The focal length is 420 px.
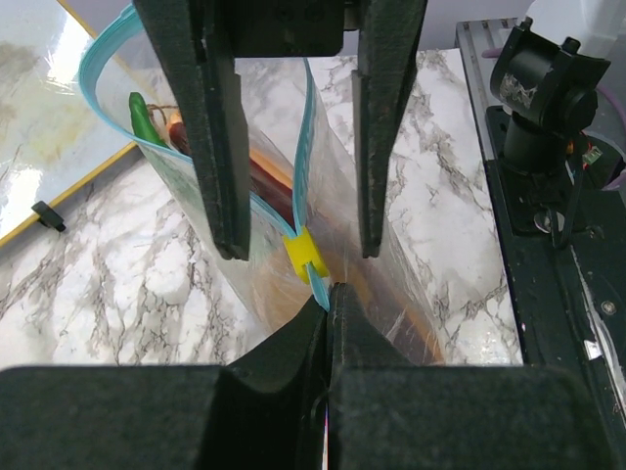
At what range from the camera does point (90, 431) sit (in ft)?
0.105

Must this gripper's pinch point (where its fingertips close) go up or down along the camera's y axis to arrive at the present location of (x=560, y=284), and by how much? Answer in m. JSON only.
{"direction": "down", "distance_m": 0.024}

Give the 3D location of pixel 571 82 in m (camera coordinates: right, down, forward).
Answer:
(0.216, -0.128, 0.335)

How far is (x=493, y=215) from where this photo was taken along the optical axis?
42.1 centimetres

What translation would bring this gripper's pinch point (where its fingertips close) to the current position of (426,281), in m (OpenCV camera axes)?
(0.099, 0.023, 0.237)

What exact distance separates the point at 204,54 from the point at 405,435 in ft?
0.333

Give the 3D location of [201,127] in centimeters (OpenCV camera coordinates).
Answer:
(-2.7, -2.6, 10.8)

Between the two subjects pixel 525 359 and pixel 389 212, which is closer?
pixel 525 359

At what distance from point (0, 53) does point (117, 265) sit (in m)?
0.273

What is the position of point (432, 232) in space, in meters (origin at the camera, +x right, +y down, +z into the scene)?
(0.122, -0.002, 0.419)

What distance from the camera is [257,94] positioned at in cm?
61.5

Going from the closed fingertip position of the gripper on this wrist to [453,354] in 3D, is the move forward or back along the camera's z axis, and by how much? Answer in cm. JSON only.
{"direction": "forward", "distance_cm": 19.2}

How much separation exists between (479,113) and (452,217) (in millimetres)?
176

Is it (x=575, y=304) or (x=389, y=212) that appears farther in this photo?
(x=389, y=212)

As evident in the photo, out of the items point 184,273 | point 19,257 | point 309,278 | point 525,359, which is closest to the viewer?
point 309,278

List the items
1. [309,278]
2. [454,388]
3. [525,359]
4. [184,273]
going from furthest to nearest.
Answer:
[184,273]
[525,359]
[309,278]
[454,388]

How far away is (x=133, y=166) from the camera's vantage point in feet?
1.824

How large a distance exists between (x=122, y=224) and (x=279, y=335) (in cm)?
45.0

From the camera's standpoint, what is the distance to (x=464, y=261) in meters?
0.392

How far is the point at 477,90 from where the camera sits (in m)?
0.545

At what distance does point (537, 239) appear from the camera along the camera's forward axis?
39.1cm

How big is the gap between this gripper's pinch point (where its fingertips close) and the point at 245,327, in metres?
0.258

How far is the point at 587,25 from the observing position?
30.9 cm

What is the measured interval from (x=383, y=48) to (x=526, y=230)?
35.1cm

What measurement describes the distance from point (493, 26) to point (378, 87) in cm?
65.8

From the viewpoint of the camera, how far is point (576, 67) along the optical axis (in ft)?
1.064

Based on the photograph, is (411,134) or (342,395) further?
(411,134)
